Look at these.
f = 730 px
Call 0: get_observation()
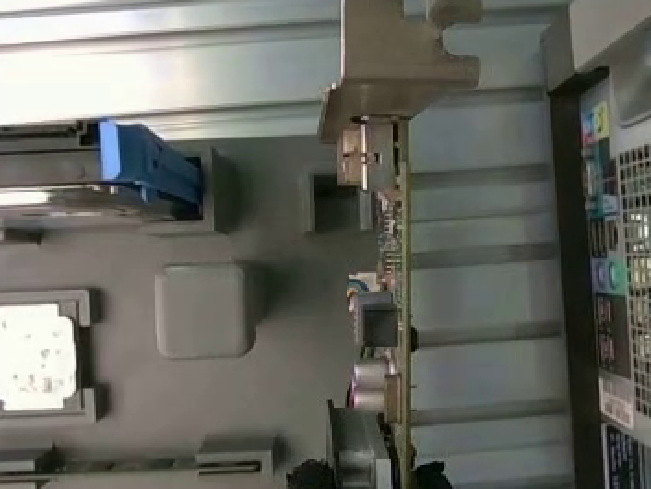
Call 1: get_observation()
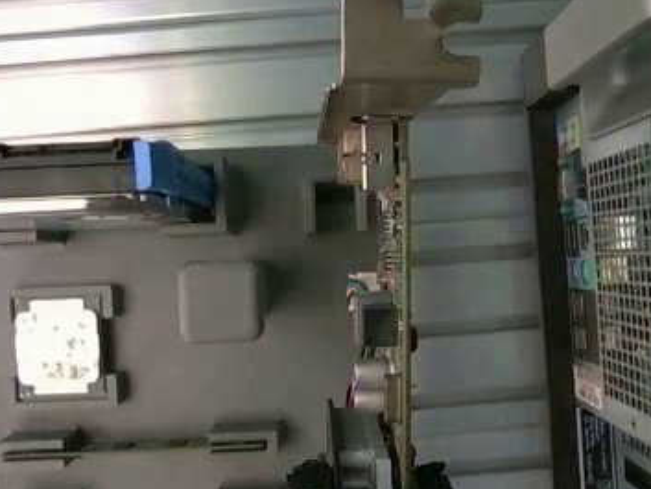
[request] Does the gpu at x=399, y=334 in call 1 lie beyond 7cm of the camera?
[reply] Yes.
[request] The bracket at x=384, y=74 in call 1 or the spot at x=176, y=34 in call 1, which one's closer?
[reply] The bracket at x=384, y=74 in call 1 is closest.
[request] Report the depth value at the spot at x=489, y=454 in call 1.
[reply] 39.8cm or so.
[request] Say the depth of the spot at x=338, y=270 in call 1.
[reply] The camera is 39.7cm from the spot at x=338, y=270 in call 1.
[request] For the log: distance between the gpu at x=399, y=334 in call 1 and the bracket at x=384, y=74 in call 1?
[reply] Best guess: 5.4cm.
